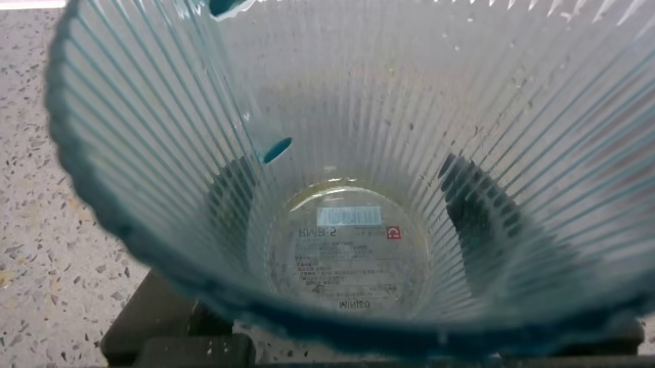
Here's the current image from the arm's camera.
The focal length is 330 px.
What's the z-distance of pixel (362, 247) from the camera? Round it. 0.14 m
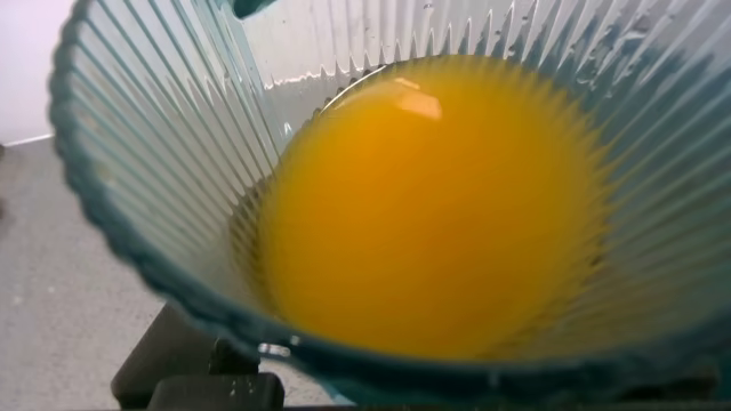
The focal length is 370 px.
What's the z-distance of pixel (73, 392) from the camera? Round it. 0.37 m
